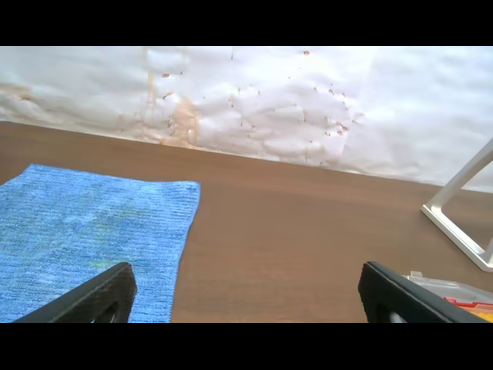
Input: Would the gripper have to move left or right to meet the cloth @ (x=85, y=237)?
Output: Left for the cloth @ (x=85, y=237).
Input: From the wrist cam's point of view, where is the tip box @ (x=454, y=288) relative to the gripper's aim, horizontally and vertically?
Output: I'd say 27.9 cm right and 20.2 cm down.
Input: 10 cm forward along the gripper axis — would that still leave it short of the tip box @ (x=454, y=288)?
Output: Yes
